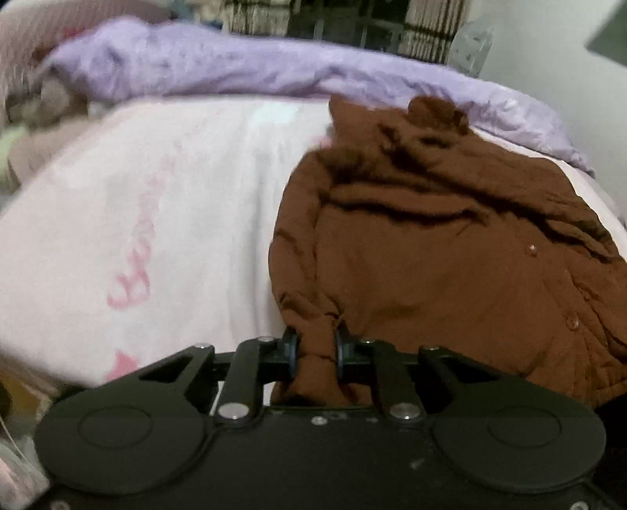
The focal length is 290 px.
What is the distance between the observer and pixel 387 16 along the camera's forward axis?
2.49 m

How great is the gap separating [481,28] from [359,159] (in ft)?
9.19

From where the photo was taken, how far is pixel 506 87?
82.4 centimetres

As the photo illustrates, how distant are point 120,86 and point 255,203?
24.09 inches

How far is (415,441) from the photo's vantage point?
1.92 inches

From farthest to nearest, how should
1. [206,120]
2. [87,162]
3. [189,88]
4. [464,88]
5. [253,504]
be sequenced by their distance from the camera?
[464,88] → [189,88] → [206,120] → [87,162] → [253,504]

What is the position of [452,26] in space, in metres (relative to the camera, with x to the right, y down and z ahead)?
(1.200, -2.110, 1.890)

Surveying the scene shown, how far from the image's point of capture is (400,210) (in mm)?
267

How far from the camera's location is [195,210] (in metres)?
0.26

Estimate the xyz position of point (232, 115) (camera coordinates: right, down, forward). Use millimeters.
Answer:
(-160, -250, 464)

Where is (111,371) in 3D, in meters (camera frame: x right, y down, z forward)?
(-0.134, 0.073, 0.141)

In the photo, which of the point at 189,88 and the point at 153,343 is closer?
the point at 153,343

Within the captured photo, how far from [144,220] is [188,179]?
3.12 inches

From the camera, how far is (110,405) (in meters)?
0.05

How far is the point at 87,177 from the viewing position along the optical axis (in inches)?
11.22

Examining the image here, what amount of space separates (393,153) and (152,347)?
29.6cm

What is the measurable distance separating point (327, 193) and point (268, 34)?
242.3 cm

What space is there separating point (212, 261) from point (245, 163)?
16.7 cm

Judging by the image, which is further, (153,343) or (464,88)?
(464,88)

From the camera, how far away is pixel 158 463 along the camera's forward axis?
0.04 metres

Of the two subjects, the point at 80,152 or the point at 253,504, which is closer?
the point at 253,504

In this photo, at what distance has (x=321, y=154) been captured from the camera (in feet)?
0.92

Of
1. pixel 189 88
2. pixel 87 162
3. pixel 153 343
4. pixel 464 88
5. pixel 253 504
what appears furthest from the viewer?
pixel 464 88
